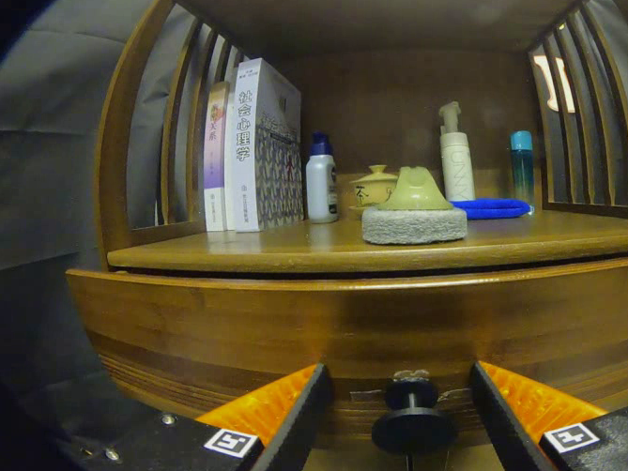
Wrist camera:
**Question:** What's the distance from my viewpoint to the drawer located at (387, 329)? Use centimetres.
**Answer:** About 14.3 cm from the camera.

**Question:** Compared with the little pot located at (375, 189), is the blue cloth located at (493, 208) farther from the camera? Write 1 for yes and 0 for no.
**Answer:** 0

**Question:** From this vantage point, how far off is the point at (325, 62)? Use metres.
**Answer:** The camera is 0.500 m from the point at (325, 62).

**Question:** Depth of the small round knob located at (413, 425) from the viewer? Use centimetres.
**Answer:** The depth is 10.2 cm.

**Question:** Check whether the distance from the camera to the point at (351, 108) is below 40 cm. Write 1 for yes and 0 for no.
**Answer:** 0

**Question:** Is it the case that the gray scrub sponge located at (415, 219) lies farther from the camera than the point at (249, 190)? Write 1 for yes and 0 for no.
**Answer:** 0

